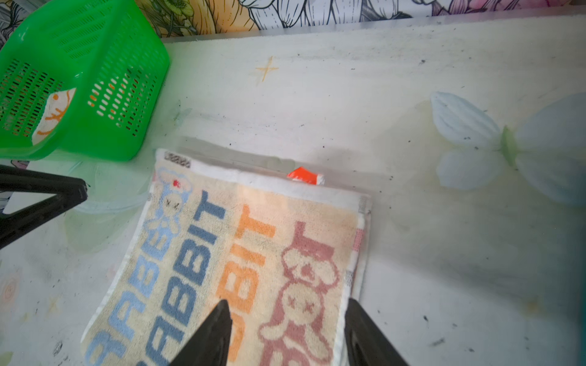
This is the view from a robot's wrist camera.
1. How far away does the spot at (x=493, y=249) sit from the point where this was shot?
About 14.3 cm
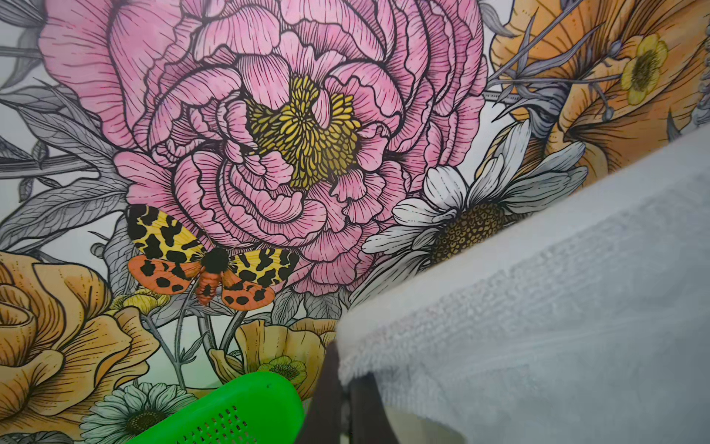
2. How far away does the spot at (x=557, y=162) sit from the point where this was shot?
About 29.8 cm
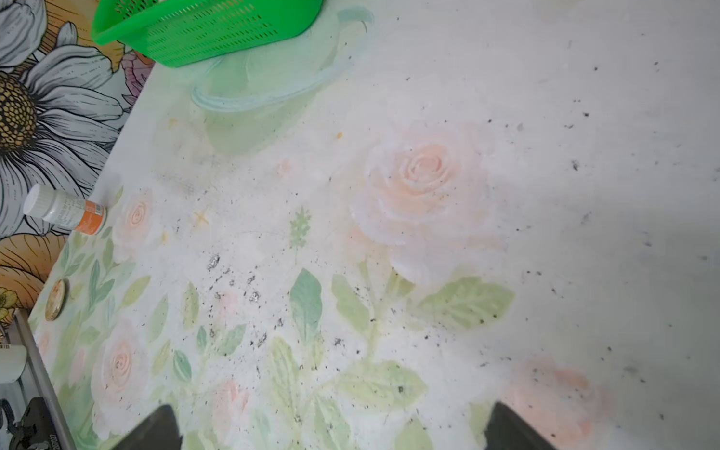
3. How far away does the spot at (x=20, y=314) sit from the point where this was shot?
About 49.3 cm
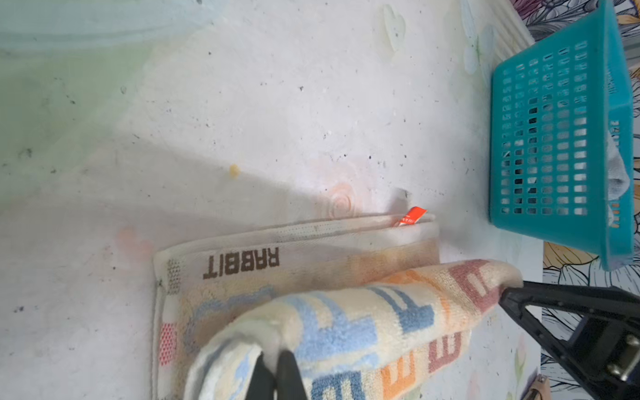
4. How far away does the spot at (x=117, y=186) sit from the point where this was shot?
About 11.7 cm
